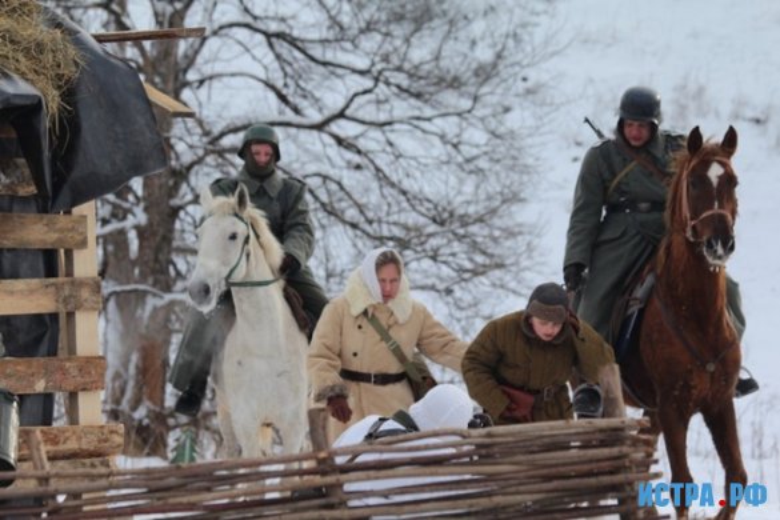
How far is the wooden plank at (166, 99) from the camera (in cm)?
1973.4
